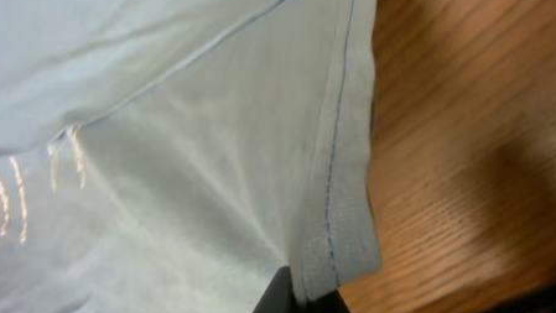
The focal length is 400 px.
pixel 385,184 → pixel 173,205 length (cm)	16.5
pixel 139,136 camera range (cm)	31.3
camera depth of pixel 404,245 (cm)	26.9
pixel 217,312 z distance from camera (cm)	35.6
